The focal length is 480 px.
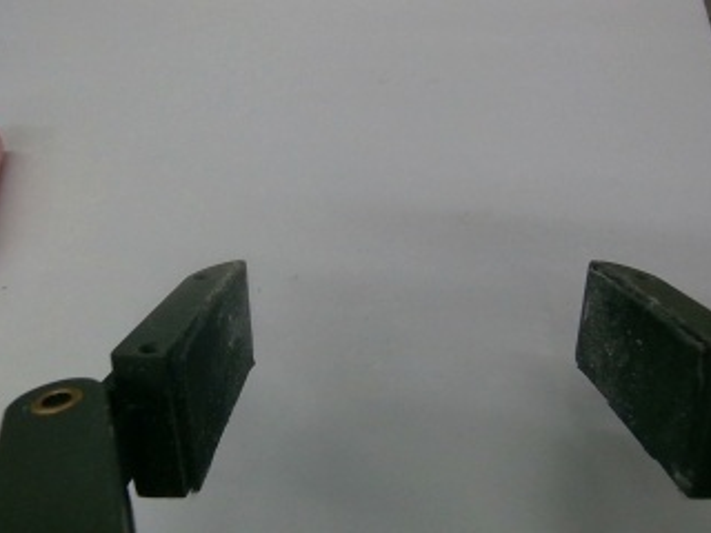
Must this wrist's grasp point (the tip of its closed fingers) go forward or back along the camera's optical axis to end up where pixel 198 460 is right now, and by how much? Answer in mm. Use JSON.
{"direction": "back", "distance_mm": 39}

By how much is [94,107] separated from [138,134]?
37 mm

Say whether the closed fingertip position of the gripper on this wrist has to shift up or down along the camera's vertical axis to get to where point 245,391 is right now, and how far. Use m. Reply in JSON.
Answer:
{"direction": "down", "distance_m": 0.026}

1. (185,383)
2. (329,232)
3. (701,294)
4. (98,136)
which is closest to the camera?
(185,383)

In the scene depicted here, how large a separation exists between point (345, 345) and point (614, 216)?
3.49 inches

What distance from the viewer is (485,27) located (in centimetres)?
20.6

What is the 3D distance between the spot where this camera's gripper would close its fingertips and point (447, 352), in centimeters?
2.3

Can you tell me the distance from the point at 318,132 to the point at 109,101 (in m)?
0.106

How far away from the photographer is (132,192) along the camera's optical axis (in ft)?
0.589

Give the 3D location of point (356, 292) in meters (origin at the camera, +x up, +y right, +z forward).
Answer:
(-0.007, 0.000, 0.139)

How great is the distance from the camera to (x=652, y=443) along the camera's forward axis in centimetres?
7.5

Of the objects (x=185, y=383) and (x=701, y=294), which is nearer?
(x=185, y=383)

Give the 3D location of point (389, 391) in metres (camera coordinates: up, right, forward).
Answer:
(-0.031, 0.009, 0.121)

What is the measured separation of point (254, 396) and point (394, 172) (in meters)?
0.086

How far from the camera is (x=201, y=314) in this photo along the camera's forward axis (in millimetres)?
77

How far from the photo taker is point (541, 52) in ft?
0.627

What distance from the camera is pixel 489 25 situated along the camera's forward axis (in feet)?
0.680

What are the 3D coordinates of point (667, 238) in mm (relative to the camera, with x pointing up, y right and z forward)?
(8, 90, 134)

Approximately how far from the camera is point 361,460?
112mm

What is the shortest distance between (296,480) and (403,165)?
10.4cm

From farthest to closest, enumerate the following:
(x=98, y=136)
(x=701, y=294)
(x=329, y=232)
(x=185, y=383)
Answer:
(x=98, y=136) > (x=329, y=232) > (x=701, y=294) > (x=185, y=383)

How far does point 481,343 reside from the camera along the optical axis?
4.90 inches

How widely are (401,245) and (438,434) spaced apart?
5.7 cm

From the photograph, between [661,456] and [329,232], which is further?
[329,232]

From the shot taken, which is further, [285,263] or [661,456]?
[285,263]

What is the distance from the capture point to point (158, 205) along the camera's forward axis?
17.3 centimetres

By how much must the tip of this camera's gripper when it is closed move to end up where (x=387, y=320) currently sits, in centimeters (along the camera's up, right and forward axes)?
(-0.9, -0.5, 2.1)
